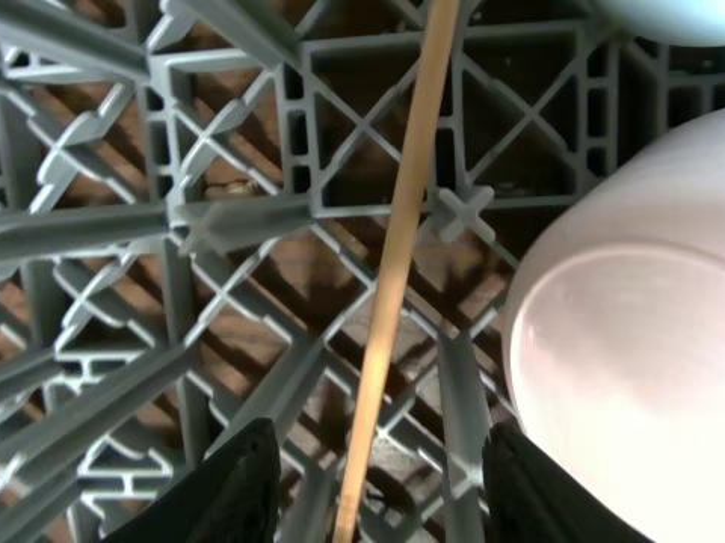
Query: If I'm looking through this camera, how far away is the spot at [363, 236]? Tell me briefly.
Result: Seen from the camera, the spot at [363, 236] lies at a depth of 6.9 inches.
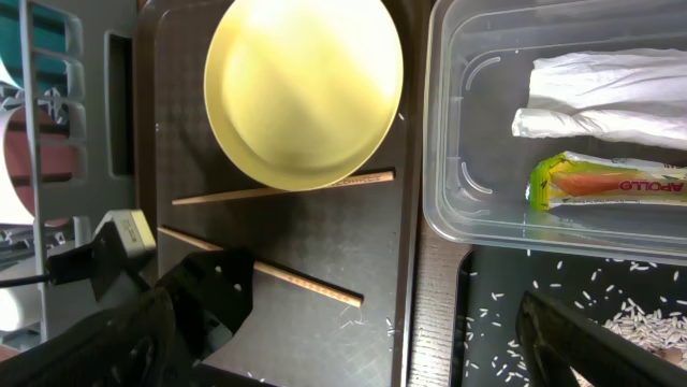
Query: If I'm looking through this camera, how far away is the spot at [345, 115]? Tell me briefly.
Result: Seen from the camera, the spot at [345, 115] lies at a depth of 11.8 inches.
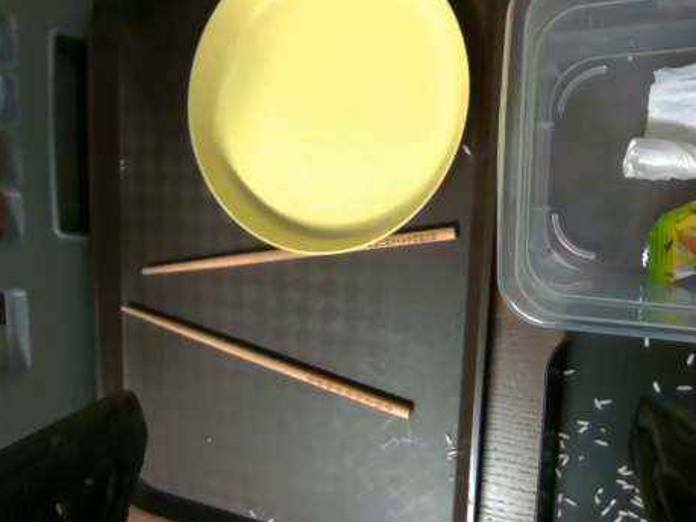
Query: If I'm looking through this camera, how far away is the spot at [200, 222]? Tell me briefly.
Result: Seen from the camera, the spot at [200, 222] lies at a depth of 14.3 inches.
